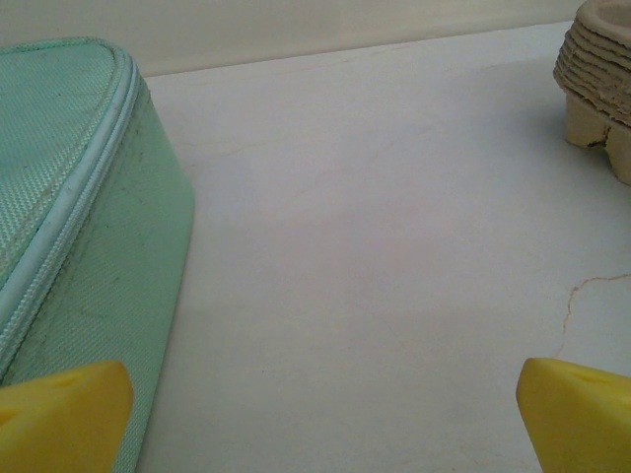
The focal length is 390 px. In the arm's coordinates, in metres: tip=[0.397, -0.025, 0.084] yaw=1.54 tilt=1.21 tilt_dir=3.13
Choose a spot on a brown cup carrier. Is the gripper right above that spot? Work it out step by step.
Brown cup carrier: pixel (593, 71)
Where the gripper would land: (334, 458)
Error right in the picture ≈ 0.141 m
Error up in the picture ≈ 0.160 m
Picture right, in the arm's axes = (cos(yaw), sin(yaw)) = (cos(1.54), sin(1.54)) = (0.031, 1.000)
Picture up, in the arm's axes = (-sin(yaw), cos(yaw)) = (-1.000, 0.031)
Move = error right × picture right + error up × picture up = 0.141 × (0.031, 1.000) + 0.160 × (-1.000, 0.031) = (-0.156, 0.146) m
New position = tip + move = (0.397, -0.025) + (-0.156, 0.146) = (0.241, 0.121) m
Length of the move = √((-0.156)² + 0.146²) = 0.214 m
Lined up (within 0.02 m)? 0.214 ≥ 0.02, so no
